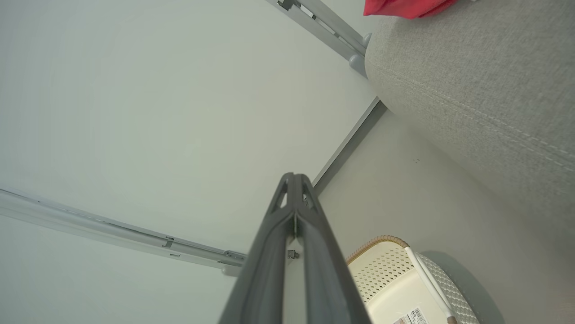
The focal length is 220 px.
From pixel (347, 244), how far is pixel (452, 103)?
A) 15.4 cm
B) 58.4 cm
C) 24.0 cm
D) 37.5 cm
B
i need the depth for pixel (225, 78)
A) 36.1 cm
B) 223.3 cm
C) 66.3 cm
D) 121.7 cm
C
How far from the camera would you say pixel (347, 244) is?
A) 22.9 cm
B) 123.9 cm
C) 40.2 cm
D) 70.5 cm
D
